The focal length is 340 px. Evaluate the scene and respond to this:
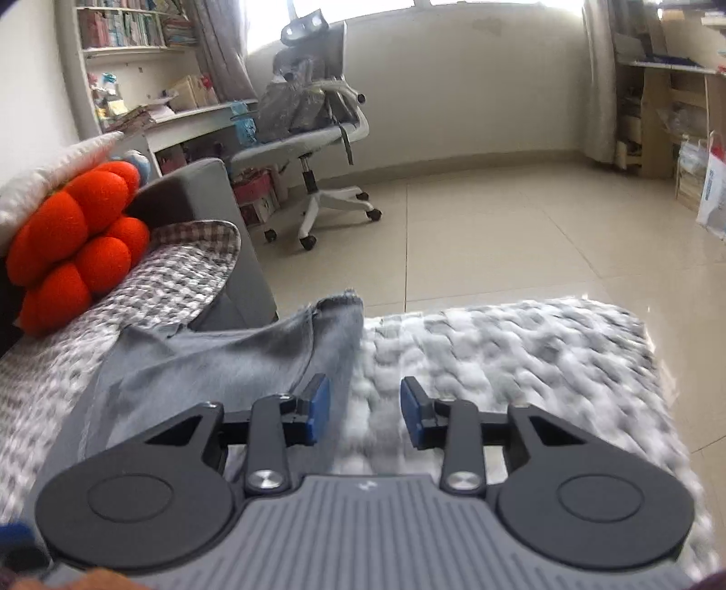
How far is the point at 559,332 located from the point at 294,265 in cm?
121.6

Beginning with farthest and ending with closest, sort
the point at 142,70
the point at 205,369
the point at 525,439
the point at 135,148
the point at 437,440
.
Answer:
the point at 142,70, the point at 135,148, the point at 205,369, the point at 437,440, the point at 525,439

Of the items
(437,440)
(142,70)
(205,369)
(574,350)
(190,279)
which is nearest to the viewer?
(437,440)

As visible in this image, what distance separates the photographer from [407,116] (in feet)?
6.067

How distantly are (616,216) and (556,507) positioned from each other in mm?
1564

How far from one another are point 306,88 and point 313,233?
678 mm

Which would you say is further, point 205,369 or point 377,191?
point 377,191

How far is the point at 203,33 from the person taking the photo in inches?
54.88

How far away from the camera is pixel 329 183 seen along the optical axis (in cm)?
209.9

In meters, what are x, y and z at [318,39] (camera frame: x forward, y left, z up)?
(1.259, 0.224, 1.265)

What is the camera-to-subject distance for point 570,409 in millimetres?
147

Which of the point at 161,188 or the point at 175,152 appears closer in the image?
the point at 161,188

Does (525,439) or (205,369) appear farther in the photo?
(205,369)

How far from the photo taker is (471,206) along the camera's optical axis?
1455 mm

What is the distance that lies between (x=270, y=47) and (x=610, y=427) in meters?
2.294

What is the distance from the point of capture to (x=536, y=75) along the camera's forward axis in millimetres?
1519

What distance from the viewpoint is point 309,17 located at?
4.042 ft

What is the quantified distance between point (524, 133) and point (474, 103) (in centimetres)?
37.1

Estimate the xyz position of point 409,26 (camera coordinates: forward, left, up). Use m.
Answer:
(1.499, -0.264, 1.638)

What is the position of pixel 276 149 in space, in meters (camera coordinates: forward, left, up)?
(1.211, 0.349, 0.604)

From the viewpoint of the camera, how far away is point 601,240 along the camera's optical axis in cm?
101.2

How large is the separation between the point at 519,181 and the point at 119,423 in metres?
1.902

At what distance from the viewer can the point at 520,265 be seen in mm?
1006
